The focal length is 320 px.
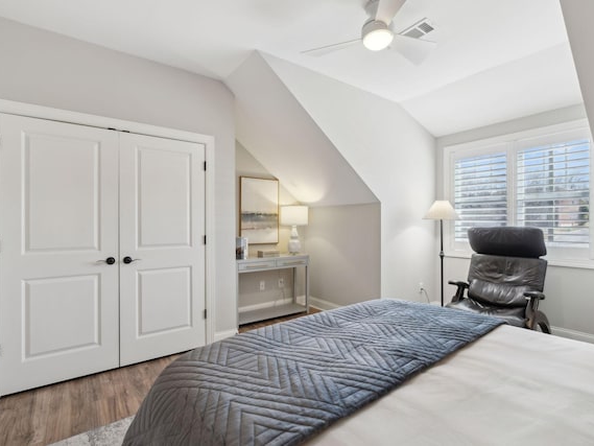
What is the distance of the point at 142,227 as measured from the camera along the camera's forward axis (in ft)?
8.95

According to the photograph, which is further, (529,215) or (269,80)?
(529,215)

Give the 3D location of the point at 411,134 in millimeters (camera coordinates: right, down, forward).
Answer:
(1437, -1115, 4058)

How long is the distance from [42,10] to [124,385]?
2709 millimetres

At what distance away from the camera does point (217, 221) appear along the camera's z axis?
126 inches

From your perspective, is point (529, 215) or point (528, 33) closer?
point (528, 33)

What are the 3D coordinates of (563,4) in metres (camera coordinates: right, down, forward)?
(1.37, -1.12, 1.69)

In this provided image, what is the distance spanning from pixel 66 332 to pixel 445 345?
2611mm

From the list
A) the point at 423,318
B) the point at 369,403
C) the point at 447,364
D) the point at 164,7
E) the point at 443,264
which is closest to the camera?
the point at 369,403

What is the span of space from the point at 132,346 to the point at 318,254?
100.0 inches

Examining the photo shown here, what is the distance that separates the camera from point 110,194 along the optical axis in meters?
2.56

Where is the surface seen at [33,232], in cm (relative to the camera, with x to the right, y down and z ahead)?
(-191, 7, 227)

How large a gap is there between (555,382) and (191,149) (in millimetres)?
2922

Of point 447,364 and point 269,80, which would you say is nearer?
point 447,364

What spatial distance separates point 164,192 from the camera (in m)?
2.84

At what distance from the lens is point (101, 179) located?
2526mm

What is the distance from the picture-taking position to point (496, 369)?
1.22 metres

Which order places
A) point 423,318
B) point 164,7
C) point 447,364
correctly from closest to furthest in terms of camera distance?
1. point 447,364
2. point 423,318
3. point 164,7

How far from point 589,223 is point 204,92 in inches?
152

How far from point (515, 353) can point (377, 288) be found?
7.59 ft

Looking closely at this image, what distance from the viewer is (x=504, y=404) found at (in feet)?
3.23

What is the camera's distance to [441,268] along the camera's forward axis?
4.15m

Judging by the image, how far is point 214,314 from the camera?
313cm
